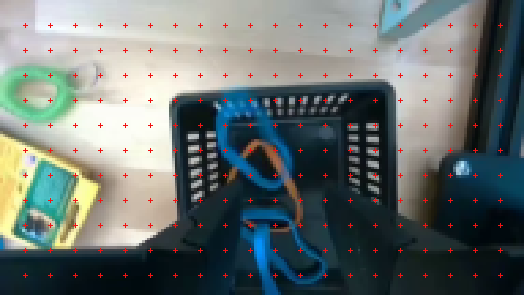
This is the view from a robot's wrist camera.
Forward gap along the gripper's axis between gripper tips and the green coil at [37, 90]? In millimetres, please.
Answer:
104 millimeters more.
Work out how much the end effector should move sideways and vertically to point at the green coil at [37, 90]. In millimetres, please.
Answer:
179 millimeters left and 25 millimeters up should do it.
